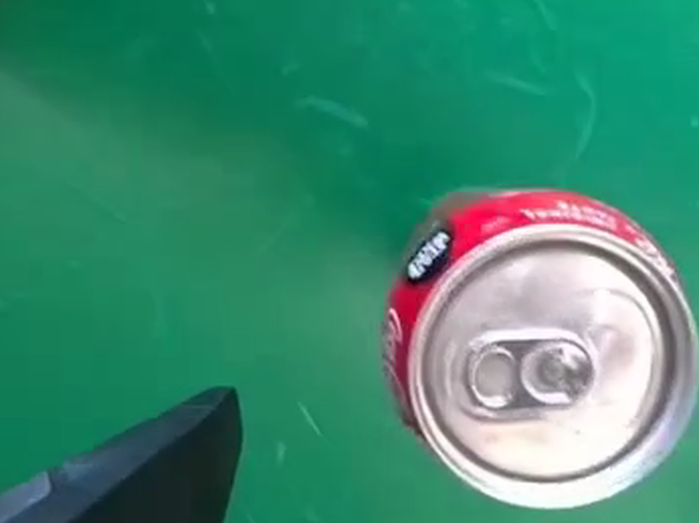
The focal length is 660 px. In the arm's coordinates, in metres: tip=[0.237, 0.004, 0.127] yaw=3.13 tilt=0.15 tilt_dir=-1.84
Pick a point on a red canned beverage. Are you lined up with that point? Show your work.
Red canned beverage: pixel (538, 346)
Going straight down, the gripper lands at: (473, 391)
Offset right in the image ~ 0.012 m
Offset up in the image ~ 0.008 m
Image right, in the arm's axes = (cos(yaw), sin(yaw)) = (cos(3.13), sin(3.13)) = (-1.000, 0.012)
Image up, in the arm's axes = (-sin(yaw), cos(yaw)) = (-0.012, -1.000)
Move = offset right * image right + offset up * image up = 0.012 * (-1.000, 0.012) + 0.008 * (-0.012, -1.000) = (-0.012, -0.008) m
Target = tip + move = (0.237, 0.004) + (-0.012, -0.008) = (0.225, -0.004) m
Length of the move = sqrt((-0.012)**2 + (-0.008)**2) = 0.014 m
Lined up (within 0.02 m)? 0.014 < 0.02, so yes
